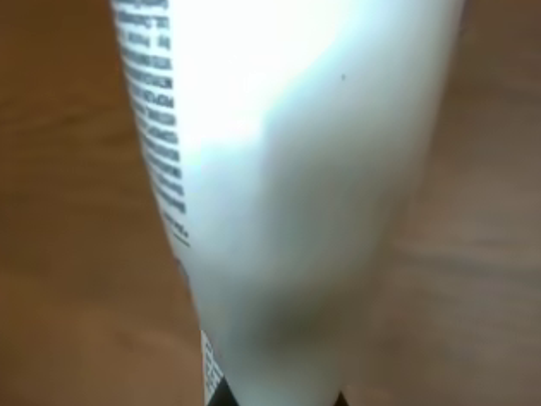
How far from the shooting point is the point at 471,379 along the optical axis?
0.317 m

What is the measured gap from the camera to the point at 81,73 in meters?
0.423

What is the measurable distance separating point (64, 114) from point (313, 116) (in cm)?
38.7

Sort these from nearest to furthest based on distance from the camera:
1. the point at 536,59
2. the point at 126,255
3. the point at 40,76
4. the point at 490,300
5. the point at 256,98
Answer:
1. the point at 256,98
2. the point at 490,300
3. the point at 536,59
4. the point at 126,255
5. the point at 40,76

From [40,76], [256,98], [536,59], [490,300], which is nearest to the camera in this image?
[256,98]

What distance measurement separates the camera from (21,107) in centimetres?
42.8

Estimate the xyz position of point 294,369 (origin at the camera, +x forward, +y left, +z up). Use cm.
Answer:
(7.6, -0.3, -2.3)

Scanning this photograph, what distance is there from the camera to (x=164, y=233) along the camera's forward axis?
0.378 m

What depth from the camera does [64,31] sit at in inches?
17.12

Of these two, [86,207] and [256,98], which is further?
[86,207]

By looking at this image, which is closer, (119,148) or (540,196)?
(540,196)

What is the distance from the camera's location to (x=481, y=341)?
1.048 feet

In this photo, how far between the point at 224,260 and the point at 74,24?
414 mm

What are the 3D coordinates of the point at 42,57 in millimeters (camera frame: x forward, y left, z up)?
(434, 178, 113)

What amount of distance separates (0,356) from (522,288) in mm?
344

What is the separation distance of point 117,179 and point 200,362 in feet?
0.457

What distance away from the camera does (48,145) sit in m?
0.415

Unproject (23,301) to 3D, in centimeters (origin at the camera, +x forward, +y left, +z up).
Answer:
(39.2, 17.3, -6.9)

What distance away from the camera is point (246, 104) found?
0.069 metres

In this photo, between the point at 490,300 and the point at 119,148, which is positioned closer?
the point at 490,300

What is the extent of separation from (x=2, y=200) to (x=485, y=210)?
0.338 metres

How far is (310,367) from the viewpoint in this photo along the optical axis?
3.02 inches

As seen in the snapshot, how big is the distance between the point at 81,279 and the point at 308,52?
35.2cm
